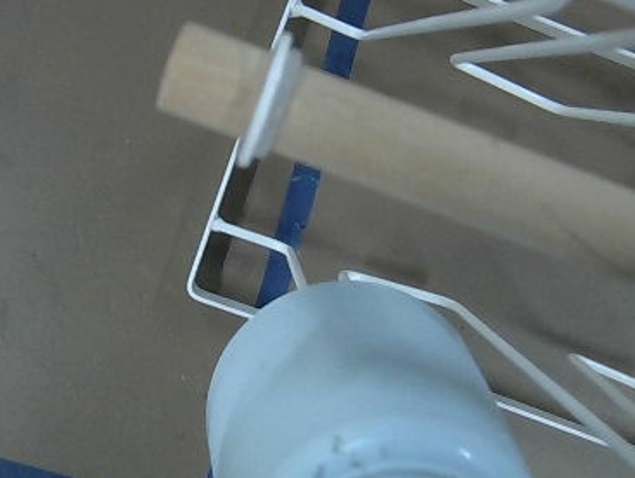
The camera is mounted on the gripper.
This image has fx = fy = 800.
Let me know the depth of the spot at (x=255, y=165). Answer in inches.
11.1
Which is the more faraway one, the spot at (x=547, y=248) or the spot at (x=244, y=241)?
spot at (x=244, y=241)
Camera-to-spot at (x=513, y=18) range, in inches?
11.0
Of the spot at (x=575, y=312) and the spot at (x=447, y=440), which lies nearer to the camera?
spot at (x=447, y=440)
